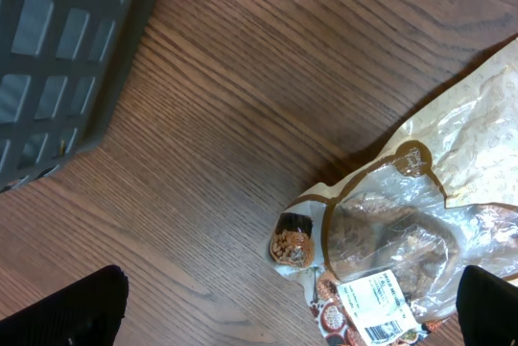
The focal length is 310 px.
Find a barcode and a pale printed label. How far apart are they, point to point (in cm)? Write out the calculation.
Barcode: pixel (378, 332), depth ≈ 20.9 cm
Pale printed label: pixel (378, 310), depth ≈ 20.8 cm
Difference in the image plane ≈ 1.5 cm
Depth difference = 20.9 − 20.8 = 0.1 cm
Distance = √(difference in the image plane² + depth difference²) = √(1.5² + 0.1²) = 1.5 cm
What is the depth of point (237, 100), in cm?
22.5
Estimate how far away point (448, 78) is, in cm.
19.5
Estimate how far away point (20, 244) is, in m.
0.296
